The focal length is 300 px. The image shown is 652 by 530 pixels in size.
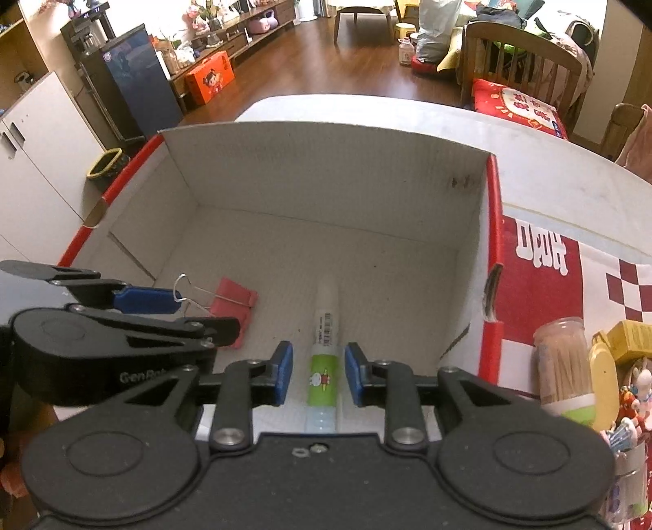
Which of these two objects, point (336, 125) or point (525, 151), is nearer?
point (336, 125)

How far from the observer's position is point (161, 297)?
0.613 ft

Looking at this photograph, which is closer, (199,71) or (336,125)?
(336,125)

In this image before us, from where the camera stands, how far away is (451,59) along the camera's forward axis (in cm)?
131.6

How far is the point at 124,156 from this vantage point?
1.368 m

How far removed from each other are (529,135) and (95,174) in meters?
1.879

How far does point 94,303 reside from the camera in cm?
14.7

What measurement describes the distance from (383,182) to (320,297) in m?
0.101

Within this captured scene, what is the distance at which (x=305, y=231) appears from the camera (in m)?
0.278

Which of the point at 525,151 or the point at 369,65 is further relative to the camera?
the point at 369,65

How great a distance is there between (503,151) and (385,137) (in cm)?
22.8

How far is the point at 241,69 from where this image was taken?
2309 millimetres

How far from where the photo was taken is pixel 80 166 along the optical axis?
1.275 metres

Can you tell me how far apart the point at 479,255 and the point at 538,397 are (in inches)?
5.16

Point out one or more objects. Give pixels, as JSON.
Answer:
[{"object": "red-and-white checked cloth", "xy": [628, 281]}, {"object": "small yellow block", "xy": [632, 338]}]

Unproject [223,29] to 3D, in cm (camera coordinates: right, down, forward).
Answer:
(-88.8, -230.7, 198.6)

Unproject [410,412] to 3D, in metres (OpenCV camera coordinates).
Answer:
(0.022, 0.032, 0.067)

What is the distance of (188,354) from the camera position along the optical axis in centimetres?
11.4
